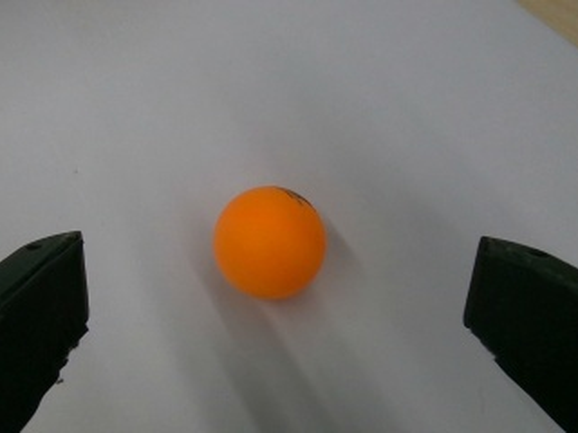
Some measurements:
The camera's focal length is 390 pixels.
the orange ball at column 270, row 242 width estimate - 4 centimetres
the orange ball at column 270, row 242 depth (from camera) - 12 centimetres
